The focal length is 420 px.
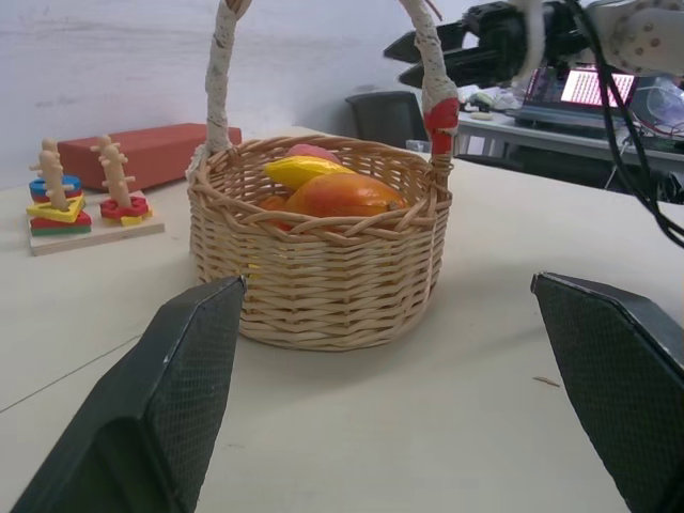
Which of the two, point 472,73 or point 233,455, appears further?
point 472,73

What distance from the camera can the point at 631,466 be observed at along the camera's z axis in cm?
6.7

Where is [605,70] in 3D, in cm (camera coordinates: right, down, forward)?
(20.7, -14.8, 32.9)

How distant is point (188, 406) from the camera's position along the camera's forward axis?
2.62 inches

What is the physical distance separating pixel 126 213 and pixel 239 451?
31.7 centimetres

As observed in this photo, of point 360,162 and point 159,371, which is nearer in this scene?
point 159,371

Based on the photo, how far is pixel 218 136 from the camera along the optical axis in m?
0.332

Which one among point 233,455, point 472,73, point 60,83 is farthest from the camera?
point 60,83

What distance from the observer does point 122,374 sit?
6.1 centimetres

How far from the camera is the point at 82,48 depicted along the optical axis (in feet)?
1.936

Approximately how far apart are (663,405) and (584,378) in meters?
0.019

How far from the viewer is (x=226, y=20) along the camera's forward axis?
256 millimetres

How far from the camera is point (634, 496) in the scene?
0.217 feet

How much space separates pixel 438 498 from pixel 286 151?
1.000ft

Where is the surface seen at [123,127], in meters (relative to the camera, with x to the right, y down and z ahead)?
(-0.346, -0.207, 0.665)

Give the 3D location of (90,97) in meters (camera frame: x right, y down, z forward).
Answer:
(-0.370, -0.235, 0.614)

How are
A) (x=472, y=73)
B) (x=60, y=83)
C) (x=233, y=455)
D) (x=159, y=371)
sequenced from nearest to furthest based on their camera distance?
(x=159, y=371), (x=233, y=455), (x=472, y=73), (x=60, y=83)

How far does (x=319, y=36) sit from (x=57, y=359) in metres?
0.882

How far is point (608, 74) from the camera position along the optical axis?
13.04 inches

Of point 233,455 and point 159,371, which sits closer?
point 159,371

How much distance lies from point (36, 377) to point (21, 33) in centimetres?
51.4

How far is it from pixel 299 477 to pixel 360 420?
0.047 metres

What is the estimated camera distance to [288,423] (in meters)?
0.225
